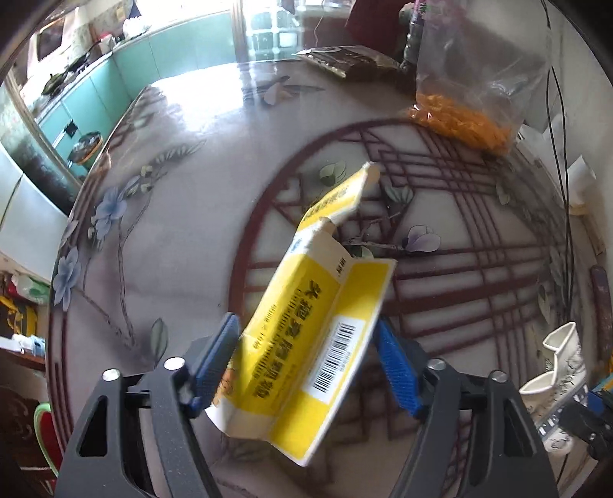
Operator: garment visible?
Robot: No.
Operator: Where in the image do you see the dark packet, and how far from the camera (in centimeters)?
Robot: (x=345, y=61), 24.9 centimetres
